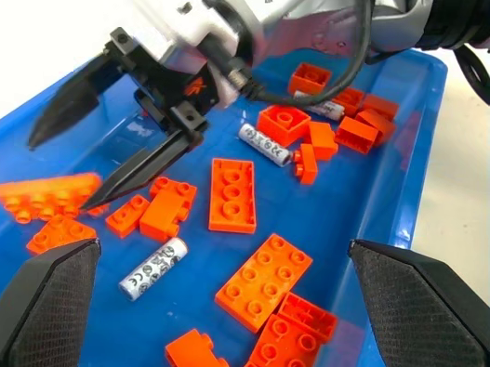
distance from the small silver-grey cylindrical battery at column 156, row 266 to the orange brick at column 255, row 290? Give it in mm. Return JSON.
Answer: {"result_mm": 58}
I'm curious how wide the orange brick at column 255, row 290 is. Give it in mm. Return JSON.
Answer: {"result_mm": 28}
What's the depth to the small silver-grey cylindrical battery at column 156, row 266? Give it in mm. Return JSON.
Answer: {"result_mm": 212}
